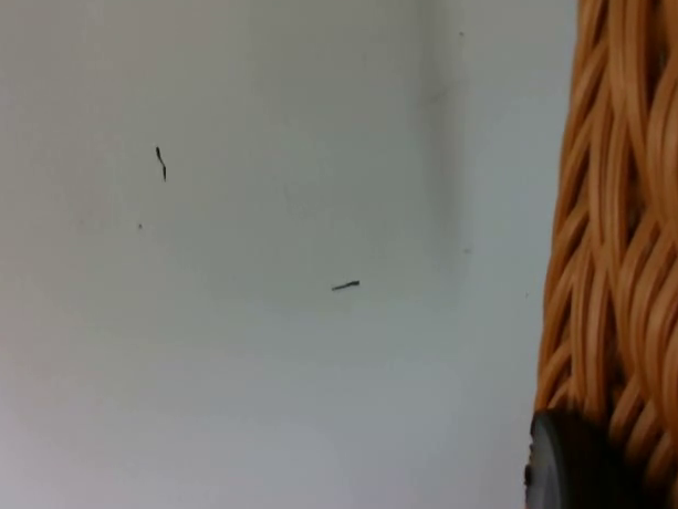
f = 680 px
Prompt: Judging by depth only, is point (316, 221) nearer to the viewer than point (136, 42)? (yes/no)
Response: no

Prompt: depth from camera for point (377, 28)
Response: 30.5 centimetres

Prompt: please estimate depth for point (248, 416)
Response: 31.7 centimetres

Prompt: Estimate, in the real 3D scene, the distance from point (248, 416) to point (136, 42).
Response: 17.0 centimetres

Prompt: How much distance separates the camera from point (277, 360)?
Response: 31.7 centimetres

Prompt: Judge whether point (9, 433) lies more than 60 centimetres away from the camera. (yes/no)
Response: no

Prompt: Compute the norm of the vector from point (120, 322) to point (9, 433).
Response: 6.2 centimetres

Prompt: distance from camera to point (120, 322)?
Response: 28.7 centimetres

